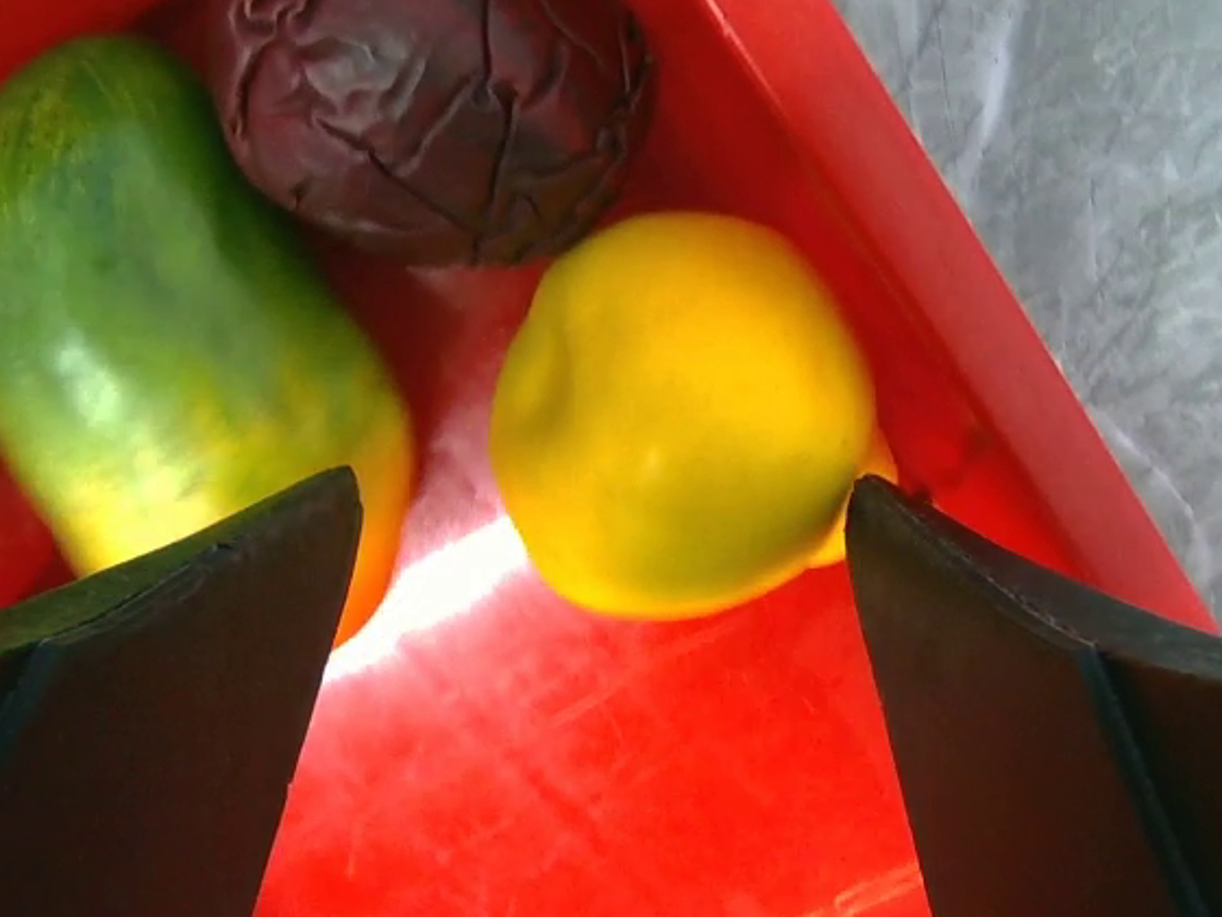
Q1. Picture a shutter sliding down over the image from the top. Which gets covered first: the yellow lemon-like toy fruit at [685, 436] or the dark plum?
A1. The dark plum.

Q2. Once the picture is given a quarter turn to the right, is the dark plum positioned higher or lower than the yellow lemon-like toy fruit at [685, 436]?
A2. Higher.

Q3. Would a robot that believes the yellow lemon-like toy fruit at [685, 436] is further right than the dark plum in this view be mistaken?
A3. No.

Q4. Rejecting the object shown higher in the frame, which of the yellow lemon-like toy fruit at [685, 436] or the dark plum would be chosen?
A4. The yellow lemon-like toy fruit.

